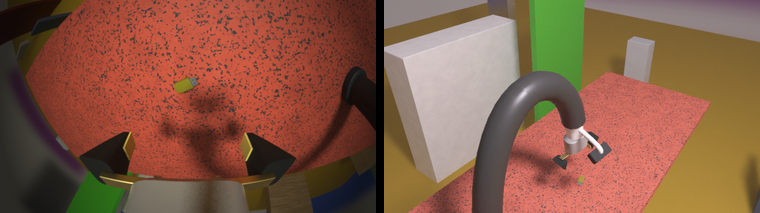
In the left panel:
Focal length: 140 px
The camera sees the plug at <185, 84> at a depth of 22.1 centimetres.
The camera sees the surface at <233, 102> at a depth of 23.3 centimetres.
The camera sees the surface at <231, 7> at a depth of 14.9 centimetres.
The camera sees the surface at <66, 67> at a depth of 25.5 centimetres.
The camera sees the surface at <314, 146> at a depth of 25.7 centimetres.
